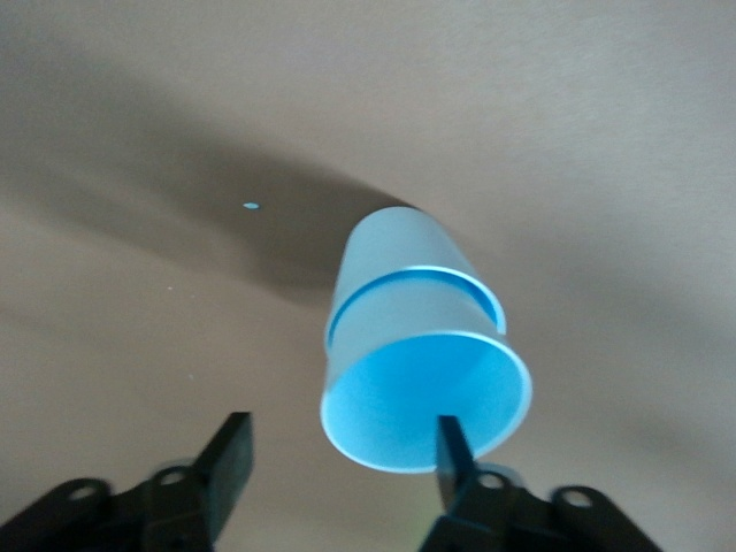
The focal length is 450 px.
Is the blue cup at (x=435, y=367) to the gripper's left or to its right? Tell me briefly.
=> Right.
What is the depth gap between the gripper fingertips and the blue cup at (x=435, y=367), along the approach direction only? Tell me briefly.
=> Estimated 3.9 cm.
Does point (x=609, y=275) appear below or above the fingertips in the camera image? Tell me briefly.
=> Point (x=609, y=275) appears above the fingertips in the camera image.
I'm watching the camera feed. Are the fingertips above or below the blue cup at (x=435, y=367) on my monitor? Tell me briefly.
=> In the picture, the fingertips are below the blue cup at (x=435, y=367).
